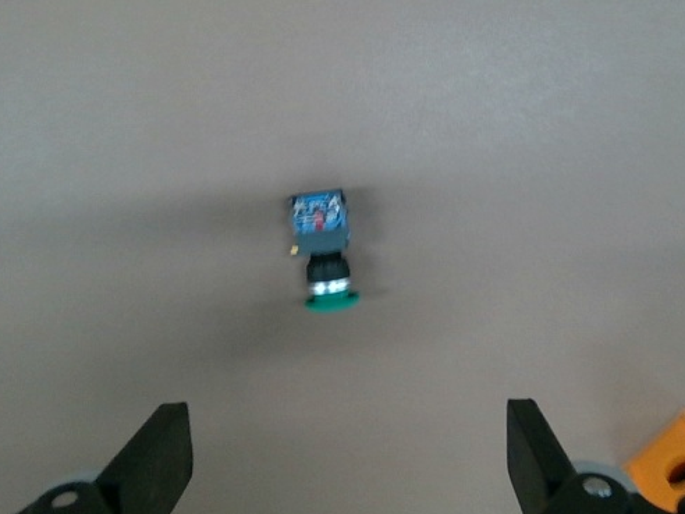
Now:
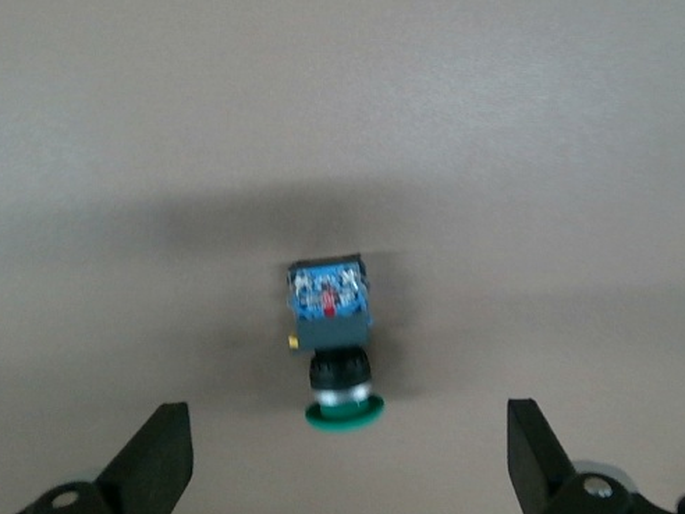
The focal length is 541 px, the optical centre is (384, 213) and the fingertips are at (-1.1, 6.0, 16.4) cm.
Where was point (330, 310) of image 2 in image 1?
[319, 226]
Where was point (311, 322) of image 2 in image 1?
[305, 235]
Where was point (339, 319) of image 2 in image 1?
[325, 232]
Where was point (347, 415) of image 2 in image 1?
[333, 299]
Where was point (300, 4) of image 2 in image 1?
[295, 6]
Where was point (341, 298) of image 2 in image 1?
[327, 217]
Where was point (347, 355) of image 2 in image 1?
[333, 258]
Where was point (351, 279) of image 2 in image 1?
[334, 203]
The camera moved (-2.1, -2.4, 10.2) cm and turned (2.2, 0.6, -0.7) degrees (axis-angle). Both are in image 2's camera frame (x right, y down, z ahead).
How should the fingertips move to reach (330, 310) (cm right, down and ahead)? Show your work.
In image 1: (319, 226)
Lens distortion: small
Corrected for the turn = (319, 226) rotated by (-2.2, -0.6, 0.7) degrees = (313, 246)
Parallax in y = 246 − 310 = -64 px
Pixels from centre = 246 − 213 = 33 px
Depth = (focal length × move down − pixels from centre × move ahead) / parallax = (541 × (-2.4) − 33 × 10.2) / (-64) = (-1298.4 − 336.6) / (-64) = -1635 / (-64) = 25.5 cm
Right of the camera = (x − centre x) × depth / focal length = (330 − 384) × 25.5 / 541 = -2.5 cm
Down from the camera = (y − centre y) × depth / focal length = (310 − 213) × 25.5 / 541 = 4.6 cm
From the fingertips = (right, down, depth) − fingertips = (-2.5, 4.6, 25.5) − (-1.1, 6.0, 16.4) = (-1.4, -1.4, 9.1) cm
Would closing now pinch that exact spot? no
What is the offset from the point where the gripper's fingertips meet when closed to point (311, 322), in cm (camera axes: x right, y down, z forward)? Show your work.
In image 1: (305, 235)
Lens distortion: small
Corrected for the turn = (305, 235) rotated by (-2.2, -0.6, 0.7) degrees = (299, 255)
Parallax in y = 255 − 322 = -67 px
Pixels from centre = 255 − 213 = 42 px
Depth = (focal length × move down − pixels from centre × move ahead) / parallax = (541 × (-2.4) − 42 × 10.2) / (-67) = (-1298.4 − 428.4) / (-67) = -1726.8 / (-67) = 25.8 cm
Right of the camera = (x − centre x) × depth / focal length = (311 − 384) × 25.8 / 541 = -3.5 cm
Down from the camera = (y − centre y) × depth / focal length = (322 − 213) × 25.8 / 541 = 5.2 cm
From the fingertips = (right, down, depth) − fingertips = (-3.5, 5.2, 25.8) − (-1.1, 6.0, 16.4) = (-2.4, -0.8, 9.4) cm
Would closing now pinch that exact spot? no
